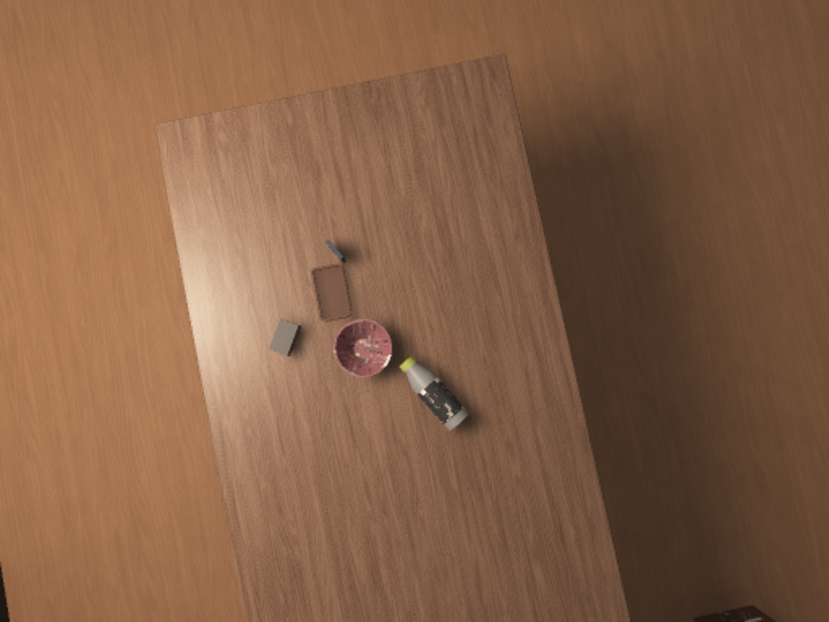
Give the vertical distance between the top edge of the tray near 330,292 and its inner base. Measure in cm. roughly 0.8 cm
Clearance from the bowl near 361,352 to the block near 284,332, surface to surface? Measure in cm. roughly 7.0 cm
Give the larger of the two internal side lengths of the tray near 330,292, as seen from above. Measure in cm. roughly 8.8 cm
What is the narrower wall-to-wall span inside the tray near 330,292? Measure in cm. roughly 4.8 cm
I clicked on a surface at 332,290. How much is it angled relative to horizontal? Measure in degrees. roughly 0°
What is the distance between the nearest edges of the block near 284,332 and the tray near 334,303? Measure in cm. roughly 3.6 cm
